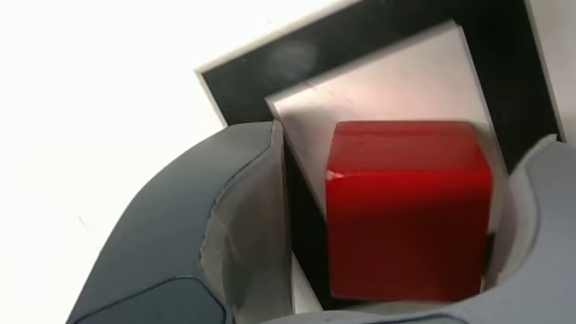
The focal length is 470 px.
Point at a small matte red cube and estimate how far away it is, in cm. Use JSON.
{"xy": [407, 182], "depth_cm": 11.5}
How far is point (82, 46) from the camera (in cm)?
15.9
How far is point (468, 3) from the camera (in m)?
0.131
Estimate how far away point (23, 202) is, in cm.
19.4
